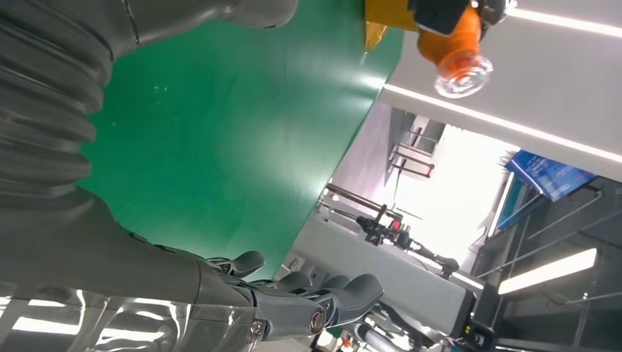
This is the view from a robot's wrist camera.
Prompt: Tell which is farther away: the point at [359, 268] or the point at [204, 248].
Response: the point at [359, 268]

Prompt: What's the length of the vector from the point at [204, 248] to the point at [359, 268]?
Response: 111.4 centimetres

